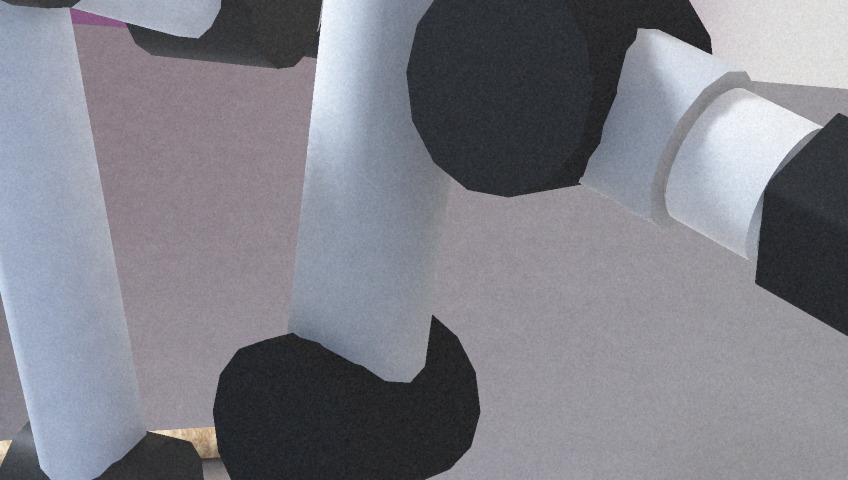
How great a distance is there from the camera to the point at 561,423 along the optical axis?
1254 millimetres

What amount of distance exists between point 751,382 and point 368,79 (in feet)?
3.011

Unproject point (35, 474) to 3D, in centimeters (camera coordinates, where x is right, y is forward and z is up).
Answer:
(-20.2, 71.4, -12.2)

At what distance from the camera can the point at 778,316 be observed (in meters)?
1.681

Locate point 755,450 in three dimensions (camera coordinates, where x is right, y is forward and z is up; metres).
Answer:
(0.293, 1.215, -0.186)

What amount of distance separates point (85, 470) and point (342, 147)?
22.9 cm

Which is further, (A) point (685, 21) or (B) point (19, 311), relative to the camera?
(B) point (19, 311)

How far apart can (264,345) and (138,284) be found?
1.050 meters

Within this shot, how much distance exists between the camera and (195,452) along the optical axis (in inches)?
29.32

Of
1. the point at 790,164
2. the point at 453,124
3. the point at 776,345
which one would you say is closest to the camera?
the point at 790,164

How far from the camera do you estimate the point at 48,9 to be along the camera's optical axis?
60.4 centimetres

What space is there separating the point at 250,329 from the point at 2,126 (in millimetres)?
888

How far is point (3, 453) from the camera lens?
3.449 ft

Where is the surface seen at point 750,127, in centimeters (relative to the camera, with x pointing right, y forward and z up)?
(11.8, 49.8, 4.1)

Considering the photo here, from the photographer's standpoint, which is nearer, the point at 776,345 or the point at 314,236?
the point at 314,236

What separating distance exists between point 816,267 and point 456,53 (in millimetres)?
160

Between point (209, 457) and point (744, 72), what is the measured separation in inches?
27.57

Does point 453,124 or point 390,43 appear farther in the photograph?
point 390,43

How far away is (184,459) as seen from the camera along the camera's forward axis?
736mm

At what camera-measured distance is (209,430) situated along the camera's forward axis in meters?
1.112

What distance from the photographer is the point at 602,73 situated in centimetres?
50.9

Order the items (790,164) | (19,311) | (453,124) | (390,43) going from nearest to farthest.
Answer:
(790,164), (453,124), (390,43), (19,311)

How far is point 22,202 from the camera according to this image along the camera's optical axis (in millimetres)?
631
